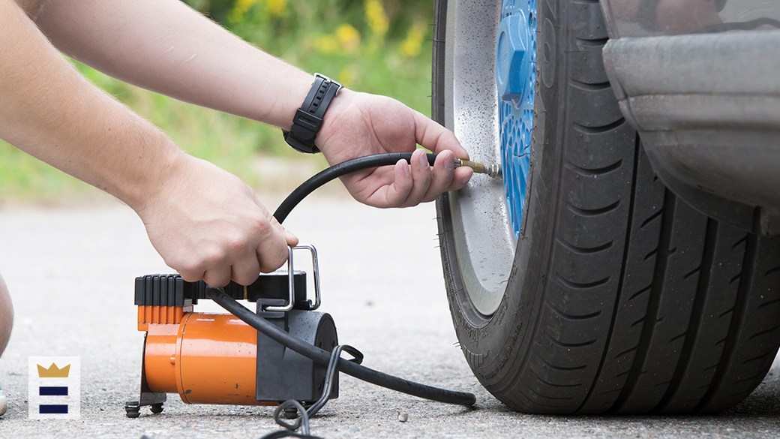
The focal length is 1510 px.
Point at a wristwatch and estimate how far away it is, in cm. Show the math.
Location: (312, 114)
Edge pixels: (296, 149), (328, 77)
Size in pixels = √((328 − 296)² + (149 − 77)²) = 79 px
True size ≈ 6.3 cm
Distance = focal length × true size ÷ size in pixels = 1510 × 6.3 ÷ 79 = 120.4 cm
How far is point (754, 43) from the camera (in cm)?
81.2
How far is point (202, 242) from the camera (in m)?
1.021
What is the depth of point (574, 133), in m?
0.928
